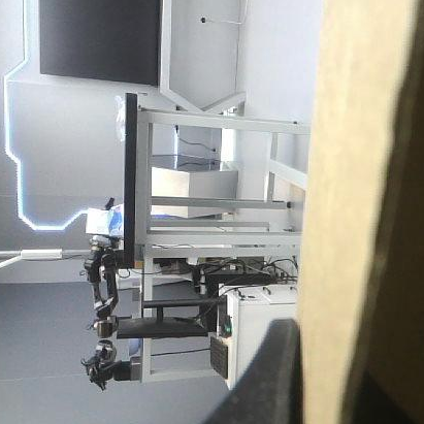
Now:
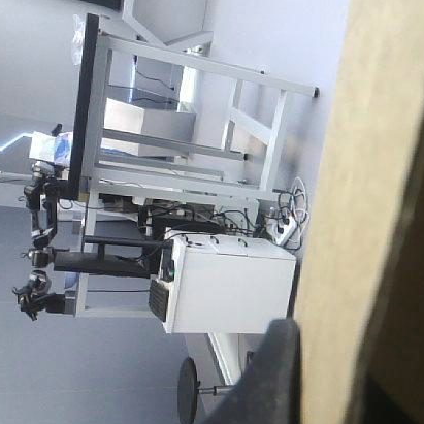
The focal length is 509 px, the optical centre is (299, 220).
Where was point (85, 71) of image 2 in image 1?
[129, 146]
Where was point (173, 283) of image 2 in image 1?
[231, 338]
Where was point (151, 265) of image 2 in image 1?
[208, 323]
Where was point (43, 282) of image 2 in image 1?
[110, 351]
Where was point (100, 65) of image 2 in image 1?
[142, 138]
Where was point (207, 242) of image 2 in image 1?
[260, 294]
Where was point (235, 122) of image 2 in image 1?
[275, 173]
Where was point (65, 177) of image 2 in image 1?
[121, 248]
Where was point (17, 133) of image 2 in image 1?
[75, 211]
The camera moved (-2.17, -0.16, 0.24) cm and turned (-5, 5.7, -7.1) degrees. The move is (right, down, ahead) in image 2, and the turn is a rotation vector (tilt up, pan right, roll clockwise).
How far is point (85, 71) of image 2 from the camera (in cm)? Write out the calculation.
In image 1: (129, 146)
Lens distortion: small
Corrected for the turn = (129, 146) rotated by (5, -5.7, 7.1) degrees = (81, 71)
Disparity in x = 81 - 85 = -4 px, too small to triangulate
Estimated depth ≈ 217.0 cm
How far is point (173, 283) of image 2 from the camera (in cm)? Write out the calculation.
In image 1: (231, 338)
Lens distortion: small
Corrected for the turn = (231, 338) rotated by (5, -5.7, 7.1) degrees = (169, 282)
Disparity in x = 169 - 173 = -4 px, too small to triangulate
Estimated depth ≈ 245.4 cm
